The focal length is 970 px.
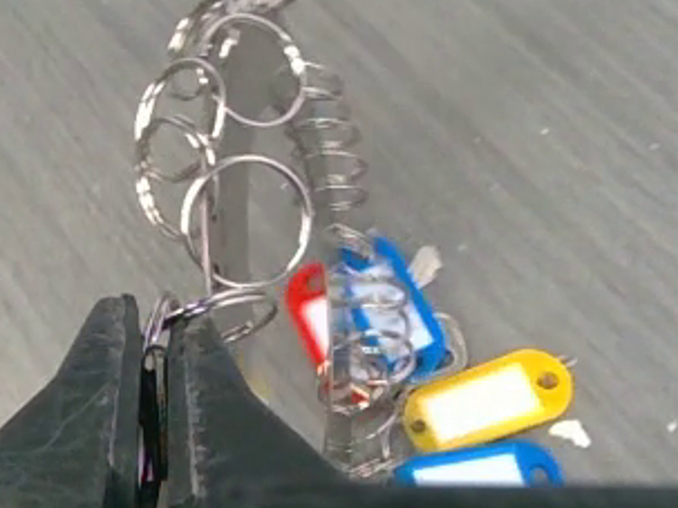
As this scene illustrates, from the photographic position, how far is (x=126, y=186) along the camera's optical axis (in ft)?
1.083

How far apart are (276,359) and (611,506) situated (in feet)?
0.885

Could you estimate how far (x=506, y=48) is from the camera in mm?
340

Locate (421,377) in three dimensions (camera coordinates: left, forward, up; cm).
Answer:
(-2.3, 29.7, -3.6)

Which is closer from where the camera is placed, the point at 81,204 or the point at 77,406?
the point at 77,406

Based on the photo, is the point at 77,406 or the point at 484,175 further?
the point at 484,175

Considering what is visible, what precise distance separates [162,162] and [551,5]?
145 millimetres

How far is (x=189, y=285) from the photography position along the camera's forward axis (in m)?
0.315

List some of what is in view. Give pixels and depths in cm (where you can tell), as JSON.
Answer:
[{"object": "tags", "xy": [482, 394], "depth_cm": 29.2}, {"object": "silvery coiled keyring", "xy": [332, 139]}]

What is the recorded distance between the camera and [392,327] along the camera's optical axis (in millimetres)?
295

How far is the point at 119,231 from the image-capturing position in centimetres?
32.4

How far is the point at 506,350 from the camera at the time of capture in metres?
0.302

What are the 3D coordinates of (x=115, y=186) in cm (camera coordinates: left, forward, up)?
(7.8, 33.0, 2.3)

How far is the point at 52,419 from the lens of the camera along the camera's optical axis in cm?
9.5

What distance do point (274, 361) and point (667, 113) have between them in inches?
5.86

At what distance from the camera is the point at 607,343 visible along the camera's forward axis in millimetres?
301

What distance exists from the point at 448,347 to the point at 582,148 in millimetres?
80

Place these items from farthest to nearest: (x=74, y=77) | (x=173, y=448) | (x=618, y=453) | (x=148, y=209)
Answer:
(x=74, y=77), (x=148, y=209), (x=618, y=453), (x=173, y=448)
